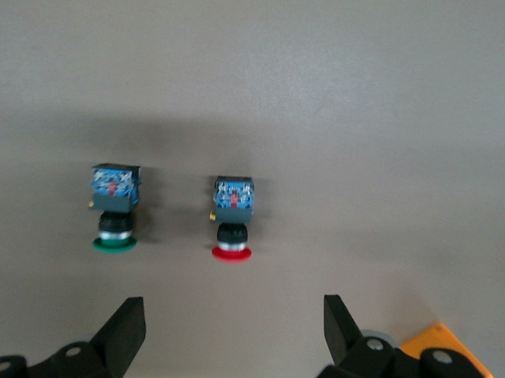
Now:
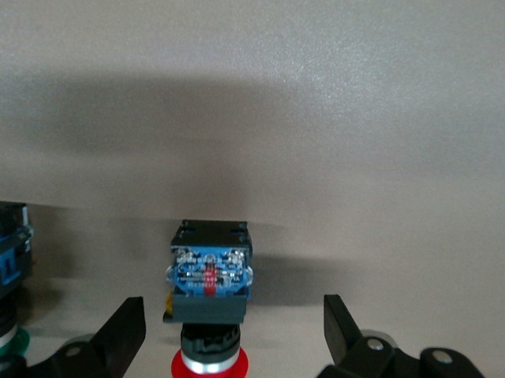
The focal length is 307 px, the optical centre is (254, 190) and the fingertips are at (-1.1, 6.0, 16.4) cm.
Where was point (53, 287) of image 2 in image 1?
[148, 213]
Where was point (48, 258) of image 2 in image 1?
[148, 196]
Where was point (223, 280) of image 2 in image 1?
[240, 200]
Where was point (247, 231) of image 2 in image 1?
[251, 180]
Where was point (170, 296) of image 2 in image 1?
[214, 210]
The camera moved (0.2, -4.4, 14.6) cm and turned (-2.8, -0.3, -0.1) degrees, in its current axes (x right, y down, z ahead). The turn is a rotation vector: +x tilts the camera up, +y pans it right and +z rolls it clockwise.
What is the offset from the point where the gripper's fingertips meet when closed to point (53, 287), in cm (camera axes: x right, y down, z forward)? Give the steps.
Same point in image 1: (148, 213)
Lens distortion: small
Corrected for the turn = (148, 213) rotated by (2.8, 0.3, 0.1) degrees = (150, 198)
Shift in x = 150 − 53 = 97 px
Pixels from centre = 150 − 254 = -104 px
Depth = (focal length × move right − pixels from centre × move ahead) / shift = (307 × 0.2 − (-104) × 14.6) / 97 = (61.4 − (-1518.4)) / 97 = 1579.8 / 97 = 16.3 cm
Right of the camera ≈ -10.8 cm
Down from the camera ≈ 5.3 cm
From the fingertips = (right, down, depth) − fingertips = (-10.8, 5.3, 16.3) − (-1.1, 6.0, 16.4) = (-9.7, -0.7, -0.1) cm
Would the fingertips close on that exact spot? no
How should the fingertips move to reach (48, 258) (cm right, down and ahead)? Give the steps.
Same point in image 1: (148, 196)
Lens distortion: small
Corrected for the turn = (148, 196) rotated by (2.8, 0.3, 0.1) degrees = (150, 181)
Shift in x = 150 − 48 = 102 px
Pixels from centre = 150 − 254 = -104 px
Depth = (focal length × move right − pixels from centre × move ahead) / shift = (307 × 0.2 − (-104) × 14.6) / 102 = (61.4 − (-1518.4)) / 102 = 1579.8 / 102 = 15.5 cm
Right of the camera = (x − centre x) × depth / focal length = (48 − 254) × 15.5 / 307 = -10.4 cm
Down from the camera = (y − centre y) × depth / focal length = (258 − 190) × 15.5 / 307 = 3.4 cm
From the fingertips = (right, down, depth) − fingertips = (-10.4, 3.4, 15.5) − (-1.1, 6.0, 16.4) = (-9.3, -2.6, -0.9) cm
Would the fingertips close on that exact spot? no
